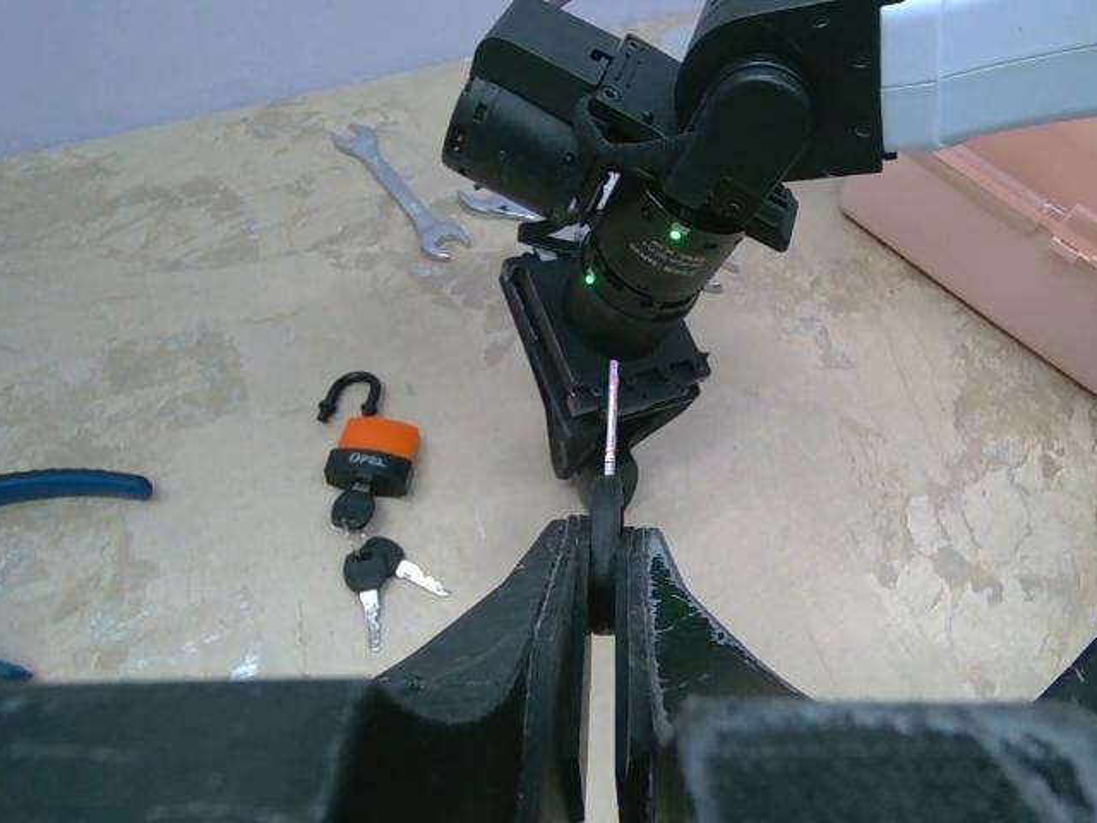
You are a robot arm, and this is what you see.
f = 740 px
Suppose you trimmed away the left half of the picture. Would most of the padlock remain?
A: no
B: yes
A
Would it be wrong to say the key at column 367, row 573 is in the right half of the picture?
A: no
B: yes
B
